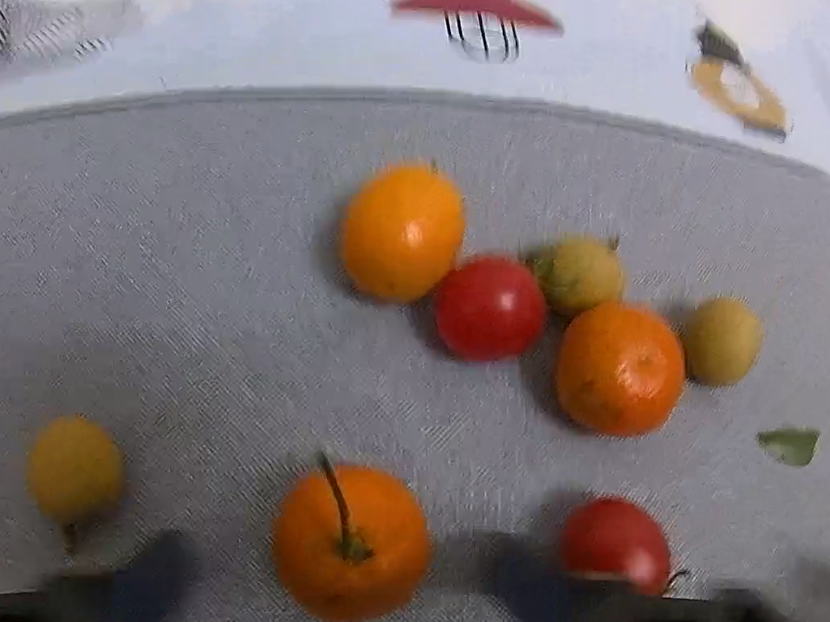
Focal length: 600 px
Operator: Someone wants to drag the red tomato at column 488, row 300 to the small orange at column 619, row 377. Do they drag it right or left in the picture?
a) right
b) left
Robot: a
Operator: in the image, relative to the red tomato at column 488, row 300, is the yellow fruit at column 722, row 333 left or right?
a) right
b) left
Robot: a
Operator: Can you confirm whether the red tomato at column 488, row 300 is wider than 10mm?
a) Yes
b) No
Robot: a
